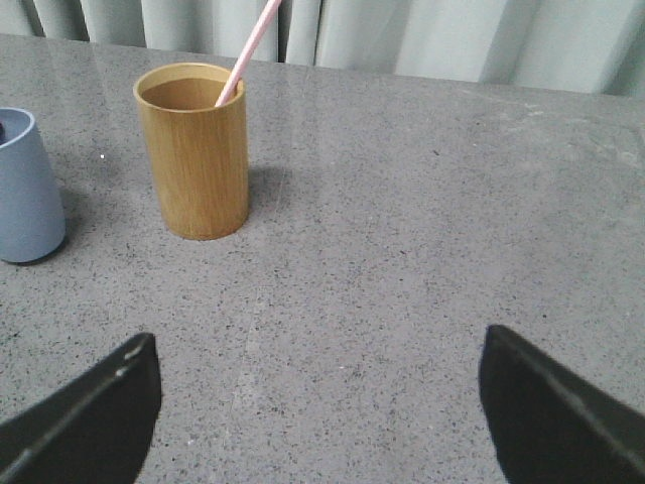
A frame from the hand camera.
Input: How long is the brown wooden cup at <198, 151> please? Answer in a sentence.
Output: Judging from the image, the brown wooden cup at <198, 151> is about 146 millimeters long.
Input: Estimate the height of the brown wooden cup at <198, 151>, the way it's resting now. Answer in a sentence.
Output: As it sits, the brown wooden cup at <198, 151> is 127 millimeters tall.
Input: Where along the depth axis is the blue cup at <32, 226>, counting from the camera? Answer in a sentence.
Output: The blue cup at <32, 226> sits 377 millimeters from the camera.
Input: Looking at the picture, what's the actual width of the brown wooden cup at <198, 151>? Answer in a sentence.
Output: The true width of the brown wooden cup at <198, 151> is 76 millimeters.
